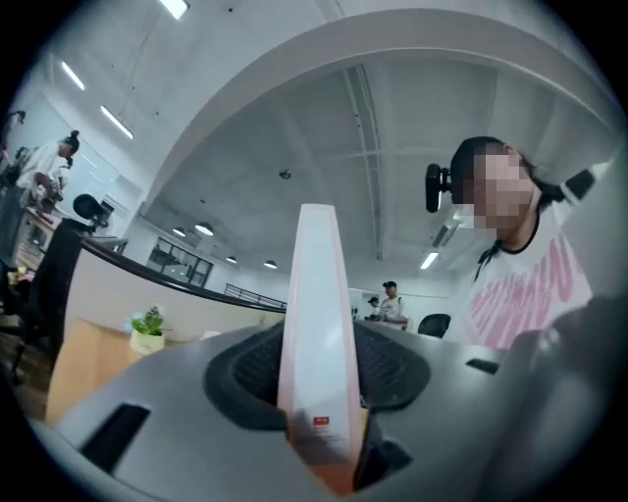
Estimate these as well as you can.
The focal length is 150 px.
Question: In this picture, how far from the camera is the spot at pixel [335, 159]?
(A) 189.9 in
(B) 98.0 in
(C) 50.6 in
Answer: B

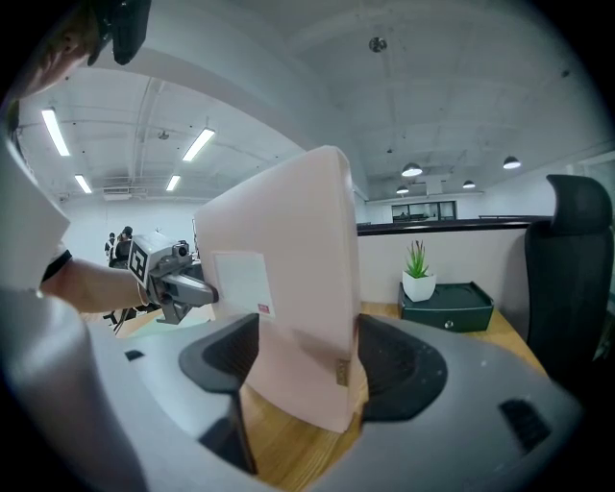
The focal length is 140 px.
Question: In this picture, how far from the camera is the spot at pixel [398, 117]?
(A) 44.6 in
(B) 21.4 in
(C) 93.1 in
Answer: C

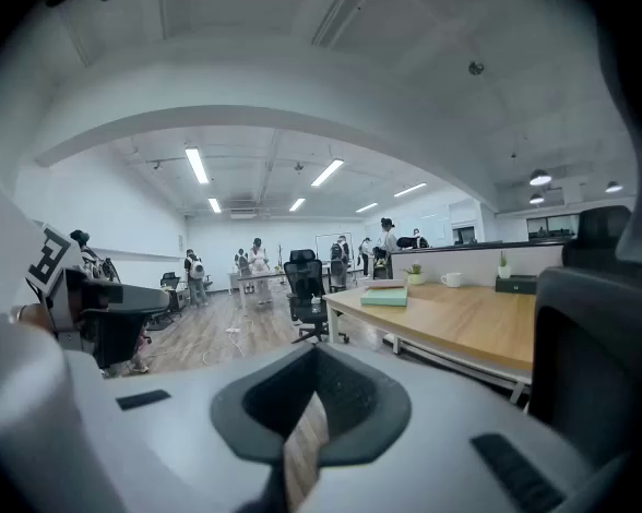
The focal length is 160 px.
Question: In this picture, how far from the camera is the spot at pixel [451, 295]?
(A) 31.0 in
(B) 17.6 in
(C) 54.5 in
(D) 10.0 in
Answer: A

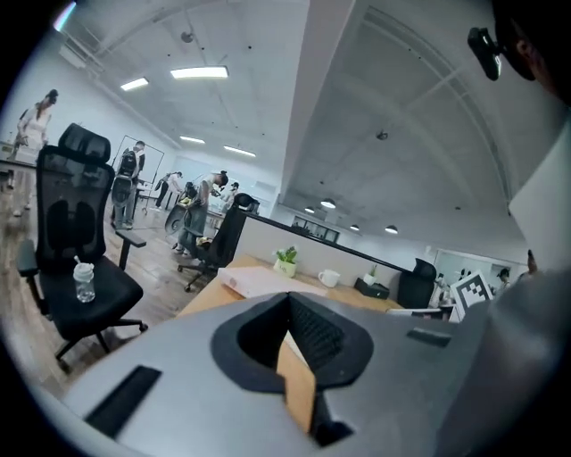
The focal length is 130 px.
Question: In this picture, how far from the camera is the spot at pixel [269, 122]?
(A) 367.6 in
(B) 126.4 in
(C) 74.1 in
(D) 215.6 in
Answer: B

